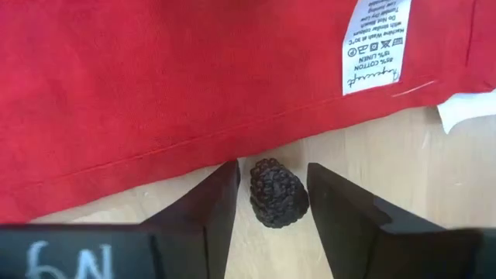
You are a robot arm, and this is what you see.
* **the dark blackberry at pixel x=276, y=192 width across:** 0.021 m
* **camera depth of the white care label at pixel x=375, y=46:** 0.093 m
* **3D distance between the dark blackberry at pixel x=276, y=192 and the white care label at pixel x=375, y=46:** 0.066 m
